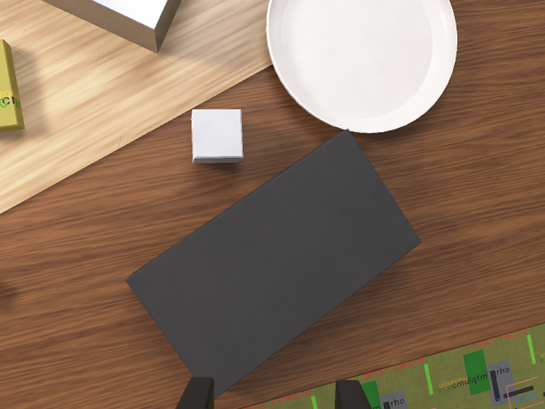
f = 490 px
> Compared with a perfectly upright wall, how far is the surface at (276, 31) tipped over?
62 deg.
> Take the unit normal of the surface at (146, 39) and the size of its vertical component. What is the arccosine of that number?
90 deg.
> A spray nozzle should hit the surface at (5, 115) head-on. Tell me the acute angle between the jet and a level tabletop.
90 deg.
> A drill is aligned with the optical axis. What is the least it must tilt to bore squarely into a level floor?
11 deg.
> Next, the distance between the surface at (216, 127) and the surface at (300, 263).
11 centimeters.
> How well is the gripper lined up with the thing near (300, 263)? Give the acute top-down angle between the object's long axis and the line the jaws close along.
35 deg.
